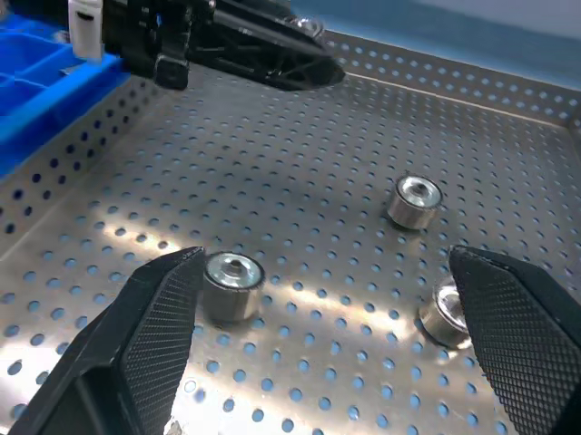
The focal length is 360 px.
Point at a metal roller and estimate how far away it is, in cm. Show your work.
Position in the image: (414, 203)
Endpoints: (405, 226), (424, 176)
Apparent span = √((424 − 405)² + (226 − 176)²) = 53 px
True span ≈ 4.3 cm
Distance from the camera = focal length × true span / apparent span = 360 × 4.3 / 53 = 29.2 cm
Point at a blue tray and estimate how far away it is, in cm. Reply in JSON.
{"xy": [43, 99], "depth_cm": 23.6}
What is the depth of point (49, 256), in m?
0.23
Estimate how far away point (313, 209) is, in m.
0.29
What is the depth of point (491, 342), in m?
0.08
